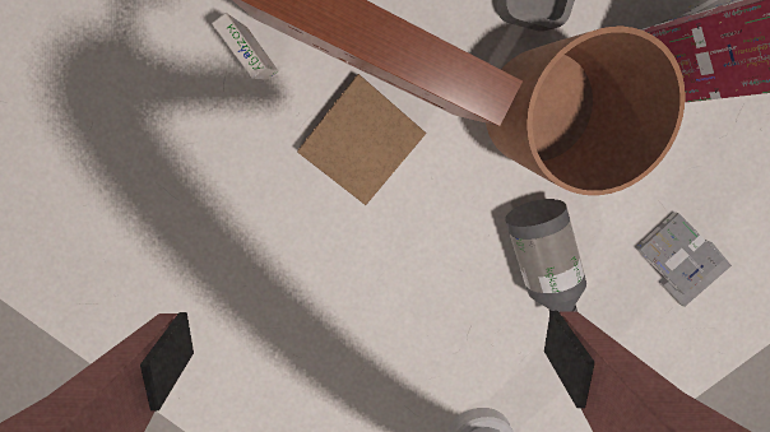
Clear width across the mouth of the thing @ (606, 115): 12.6 cm
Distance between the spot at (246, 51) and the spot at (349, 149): 13.7 cm
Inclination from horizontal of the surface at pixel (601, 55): 87°
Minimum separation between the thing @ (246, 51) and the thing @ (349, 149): 6.1 cm
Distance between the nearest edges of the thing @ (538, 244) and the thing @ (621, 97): 3.4 cm
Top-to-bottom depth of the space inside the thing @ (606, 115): 11.5 cm
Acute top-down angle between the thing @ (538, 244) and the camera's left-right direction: 69°
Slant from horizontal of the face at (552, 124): 0°
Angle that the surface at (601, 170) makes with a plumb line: 3°
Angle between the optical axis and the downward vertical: 18°
